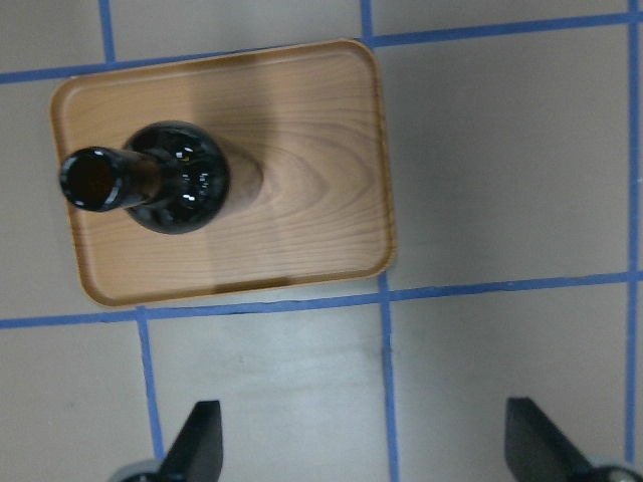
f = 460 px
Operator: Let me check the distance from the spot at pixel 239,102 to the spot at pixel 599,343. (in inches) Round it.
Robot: The spot at pixel 239,102 and the spot at pixel 599,343 sit about 17 in from each other.
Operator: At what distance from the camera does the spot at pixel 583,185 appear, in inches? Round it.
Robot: From the lens, the spot at pixel 583,185 is about 17 in away.
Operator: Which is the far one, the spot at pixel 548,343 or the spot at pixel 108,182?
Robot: Comparing the spot at pixel 108,182 and the spot at pixel 548,343, the more distant object is the spot at pixel 548,343.
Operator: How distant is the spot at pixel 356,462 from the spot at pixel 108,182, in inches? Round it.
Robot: The estimated distance from the spot at pixel 356,462 to the spot at pixel 108,182 is 16 in.
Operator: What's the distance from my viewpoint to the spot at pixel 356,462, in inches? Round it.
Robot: The z-distance from the camera to the spot at pixel 356,462 is 19 in.
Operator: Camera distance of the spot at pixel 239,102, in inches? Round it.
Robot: The depth at the spot at pixel 239,102 is 17 in.
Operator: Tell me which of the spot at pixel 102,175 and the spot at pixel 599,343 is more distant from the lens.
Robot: For the spot at pixel 102,175 versus the spot at pixel 599,343, the deeper object is the spot at pixel 599,343.
